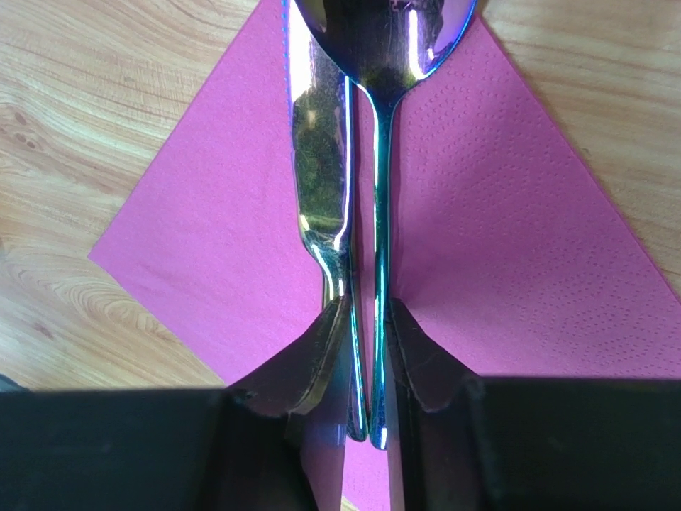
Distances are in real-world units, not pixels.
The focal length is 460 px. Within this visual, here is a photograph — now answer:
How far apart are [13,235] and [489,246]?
25.2 cm

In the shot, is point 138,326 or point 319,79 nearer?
point 319,79

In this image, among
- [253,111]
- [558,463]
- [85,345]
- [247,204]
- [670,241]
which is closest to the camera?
[558,463]

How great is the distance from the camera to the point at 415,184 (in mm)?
125

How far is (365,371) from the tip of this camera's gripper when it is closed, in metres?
0.039

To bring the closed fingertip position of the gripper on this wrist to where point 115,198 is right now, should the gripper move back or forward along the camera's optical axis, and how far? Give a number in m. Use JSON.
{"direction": "forward", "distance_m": 0.043}

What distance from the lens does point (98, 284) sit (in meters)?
0.243

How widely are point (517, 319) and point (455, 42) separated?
0.081m

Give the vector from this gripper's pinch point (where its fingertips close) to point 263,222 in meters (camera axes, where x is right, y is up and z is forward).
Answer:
(-0.034, 0.028, 0.011)

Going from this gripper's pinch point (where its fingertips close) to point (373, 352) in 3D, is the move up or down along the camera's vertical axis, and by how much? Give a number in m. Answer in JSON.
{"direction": "down", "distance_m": 0.019}

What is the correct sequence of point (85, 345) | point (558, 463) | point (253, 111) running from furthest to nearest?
point (85, 345), point (253, 111), point (558, 463)

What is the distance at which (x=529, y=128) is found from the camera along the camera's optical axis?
0.339 ft

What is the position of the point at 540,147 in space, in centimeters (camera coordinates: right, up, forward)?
(4.7, 2.5, 10.4)

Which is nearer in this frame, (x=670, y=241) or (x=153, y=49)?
(x=670, y=241)

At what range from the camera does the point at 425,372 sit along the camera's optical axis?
8.4 cm

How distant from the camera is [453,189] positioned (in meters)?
0.121

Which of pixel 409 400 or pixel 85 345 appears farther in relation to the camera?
pixel 85 345

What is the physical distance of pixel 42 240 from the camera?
0.795ft

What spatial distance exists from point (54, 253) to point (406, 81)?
0.217m

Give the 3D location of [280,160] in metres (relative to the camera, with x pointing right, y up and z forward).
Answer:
(-0.018, 0.029, 0.141)

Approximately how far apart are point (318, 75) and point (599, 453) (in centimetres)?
10.7

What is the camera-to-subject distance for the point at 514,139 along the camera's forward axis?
0.348 ft

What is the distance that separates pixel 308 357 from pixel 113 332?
21.4 cm

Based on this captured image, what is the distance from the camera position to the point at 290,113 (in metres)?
0.126

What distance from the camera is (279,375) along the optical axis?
0.085m

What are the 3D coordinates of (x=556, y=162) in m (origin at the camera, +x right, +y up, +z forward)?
(0.051, 0.022, 0.105)

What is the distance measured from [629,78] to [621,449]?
0.087m
